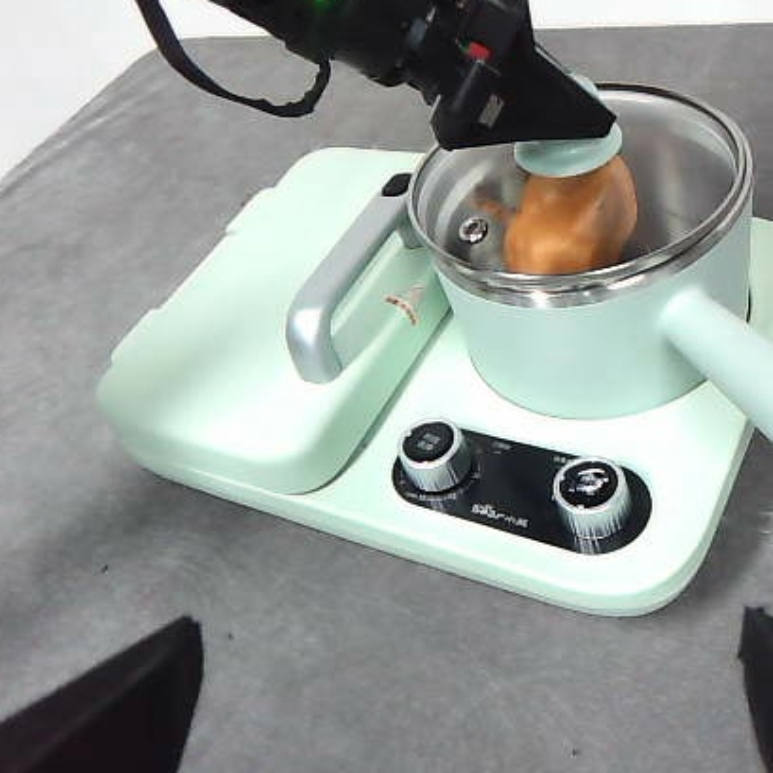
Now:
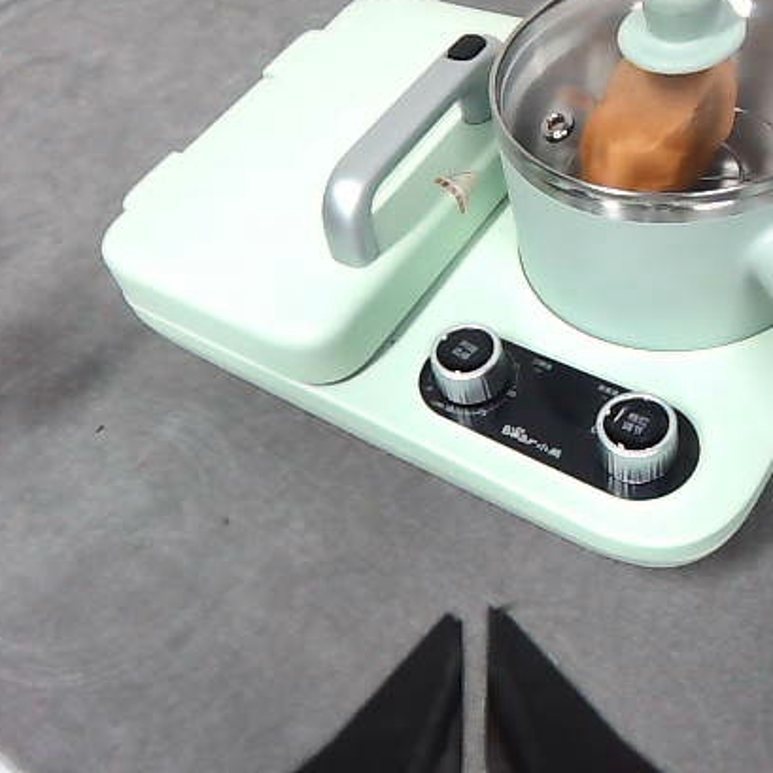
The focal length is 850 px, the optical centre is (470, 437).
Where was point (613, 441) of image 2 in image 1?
[572, 503]
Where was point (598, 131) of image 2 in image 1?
[518, 237]
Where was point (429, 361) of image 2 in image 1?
[399, 457]
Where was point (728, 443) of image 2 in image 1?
[676, 490]
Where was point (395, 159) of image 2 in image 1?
[346, 286]
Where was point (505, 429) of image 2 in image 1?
[475, 509]
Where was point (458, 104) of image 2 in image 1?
[397, 233]
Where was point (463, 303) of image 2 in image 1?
[423, 401]
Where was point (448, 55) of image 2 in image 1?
[383, 193]
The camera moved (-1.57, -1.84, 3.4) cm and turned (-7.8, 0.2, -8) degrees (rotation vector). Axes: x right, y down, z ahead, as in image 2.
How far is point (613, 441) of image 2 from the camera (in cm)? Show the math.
Match in image 1: (572, 503)
Lens distortion: small
Corrected for the turn = (572, 503) rotated by (7.8, -0.2, 8) degrees = (567, 401)
Disparity in x = 567 - 613 = -46 px
Pixels from centre = 567 - 470 = 97 px
Depth = (focal length · move right - pixels from centre · move ahead) / disparity = (850 · (-1.57) - 97 · 3.4) / (-46) = (-1334.5 - 329.8) / (-46) = -1664.3 / (-46) = 36.2 cm
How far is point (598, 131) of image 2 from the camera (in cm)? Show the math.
Match in image 1: (518, 237)
Lens distortion: small
Corrected for the turn = (518, 237) rotated by (7.8, -0.2, 8) degrees = (554, 119)
Disparity in x = 554 - 598 = -44 px
Pixels from centre = 554 - 470 = 84 px
Depth = (focal length · move right - pixels from centre · move ahead) / disparity = (850 · (-1.57) - 84 · 3.4) / (-44) = (-1334.5 - 285.6) / (-44) = -1620.1 / (-44) = 36.8 cm
